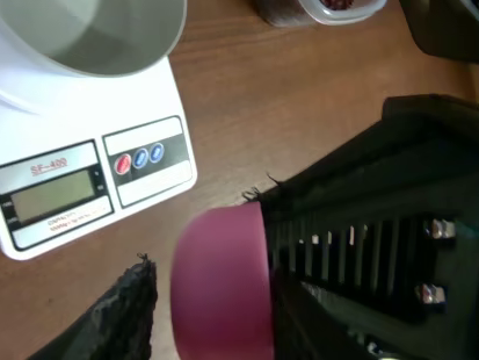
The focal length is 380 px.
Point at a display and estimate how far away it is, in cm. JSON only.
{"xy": [70, 189], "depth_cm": 25.6}
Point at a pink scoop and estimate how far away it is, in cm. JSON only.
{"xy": [222, 308], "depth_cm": 8.8}
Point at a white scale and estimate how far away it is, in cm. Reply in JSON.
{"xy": [78, 139], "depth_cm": 25.8}
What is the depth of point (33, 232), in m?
0.241
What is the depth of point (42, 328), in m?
0.254
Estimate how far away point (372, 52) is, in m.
0.541
